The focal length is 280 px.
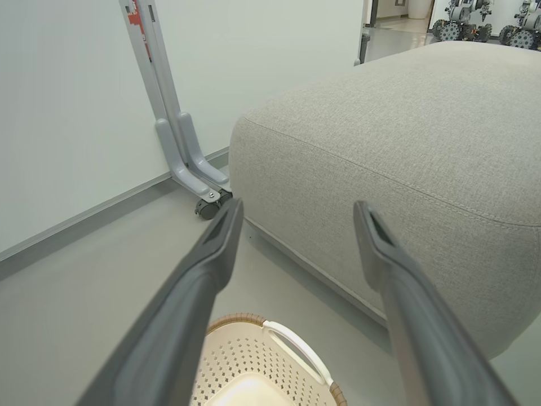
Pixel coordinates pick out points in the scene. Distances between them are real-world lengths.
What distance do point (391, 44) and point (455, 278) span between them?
3478mm

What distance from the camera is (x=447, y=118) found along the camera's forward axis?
0.382 m

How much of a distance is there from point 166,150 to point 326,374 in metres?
0.683

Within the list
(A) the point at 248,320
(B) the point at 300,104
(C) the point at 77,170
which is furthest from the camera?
(C) the point at 77,170

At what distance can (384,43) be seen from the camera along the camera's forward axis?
302.5cm

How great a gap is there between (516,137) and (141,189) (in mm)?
831

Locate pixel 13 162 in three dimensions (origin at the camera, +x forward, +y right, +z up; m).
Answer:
(0.565, -0.519, 0.083)

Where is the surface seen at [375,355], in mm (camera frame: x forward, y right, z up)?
(472, 183, -267)

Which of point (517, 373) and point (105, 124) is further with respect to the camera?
point (105, 124)

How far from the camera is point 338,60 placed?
1.183 metres

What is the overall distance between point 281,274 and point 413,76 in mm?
500

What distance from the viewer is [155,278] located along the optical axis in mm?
630

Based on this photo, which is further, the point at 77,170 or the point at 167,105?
the point at 167,105

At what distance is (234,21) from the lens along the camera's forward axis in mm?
769

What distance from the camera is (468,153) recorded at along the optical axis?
32.1 cm

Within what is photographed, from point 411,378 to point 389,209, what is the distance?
294 mm

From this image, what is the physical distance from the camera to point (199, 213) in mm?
749

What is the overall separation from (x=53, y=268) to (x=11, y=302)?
0.327 feet

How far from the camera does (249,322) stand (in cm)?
38.6

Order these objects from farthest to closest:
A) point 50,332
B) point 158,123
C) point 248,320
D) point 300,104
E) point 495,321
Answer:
point 158,123 → point 50,332 → point 300,104 → point 248,320 → point 495,321

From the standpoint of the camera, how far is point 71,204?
677 mm

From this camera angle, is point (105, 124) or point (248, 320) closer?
point (248, 320)

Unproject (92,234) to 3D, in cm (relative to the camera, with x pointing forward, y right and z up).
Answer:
(74.8, -46.7, -8.4)
